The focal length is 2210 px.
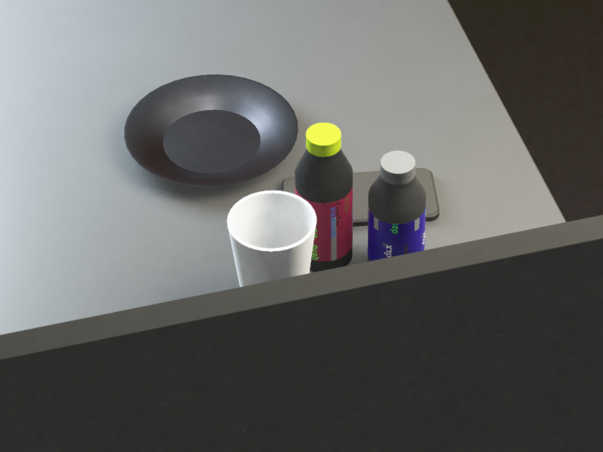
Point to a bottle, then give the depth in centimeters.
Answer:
(396, 209), 190.3 centimeters

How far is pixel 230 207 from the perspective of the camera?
2039 millimetres

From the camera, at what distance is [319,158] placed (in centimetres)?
189.6

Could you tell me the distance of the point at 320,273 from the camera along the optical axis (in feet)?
4.391

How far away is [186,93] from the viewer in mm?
2140

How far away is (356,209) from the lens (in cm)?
202.3

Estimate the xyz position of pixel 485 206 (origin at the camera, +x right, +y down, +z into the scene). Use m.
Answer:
(0.169, -0.018, 2.035)

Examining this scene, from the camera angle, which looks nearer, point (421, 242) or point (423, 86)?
point (421, 242)

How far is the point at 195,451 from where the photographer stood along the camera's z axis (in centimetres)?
138.8

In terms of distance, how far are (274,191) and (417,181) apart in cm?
12.5

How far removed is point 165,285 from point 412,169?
24.9 cm

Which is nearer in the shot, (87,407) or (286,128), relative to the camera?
(87,407)

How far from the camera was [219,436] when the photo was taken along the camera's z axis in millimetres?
1385

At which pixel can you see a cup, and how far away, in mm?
(271,236), 1927 mm

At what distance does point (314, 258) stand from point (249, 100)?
0.774 ft

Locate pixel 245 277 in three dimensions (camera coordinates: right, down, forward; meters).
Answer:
(-0.048, 0.044, 1.888)

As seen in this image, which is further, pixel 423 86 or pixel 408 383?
pixel 423 86

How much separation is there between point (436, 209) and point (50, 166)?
0.368m

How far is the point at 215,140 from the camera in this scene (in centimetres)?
210.2
